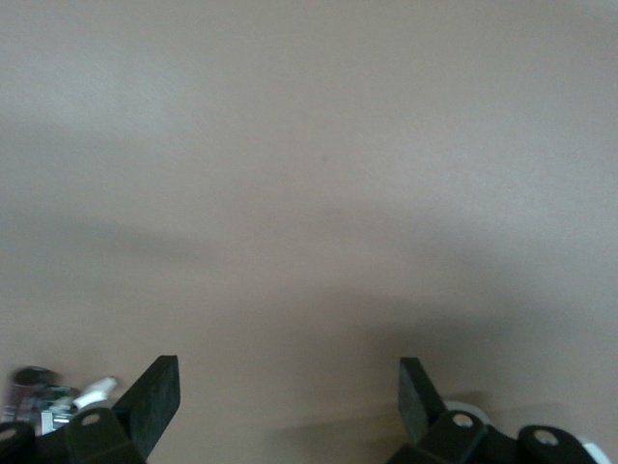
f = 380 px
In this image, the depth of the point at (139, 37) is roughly 32.1 cm.
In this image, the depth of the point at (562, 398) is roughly 42.4 cm.
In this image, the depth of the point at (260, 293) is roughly 37.2 cm.
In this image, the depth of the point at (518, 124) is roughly 35.9 cm.
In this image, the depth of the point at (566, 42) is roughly 34.8 cm.
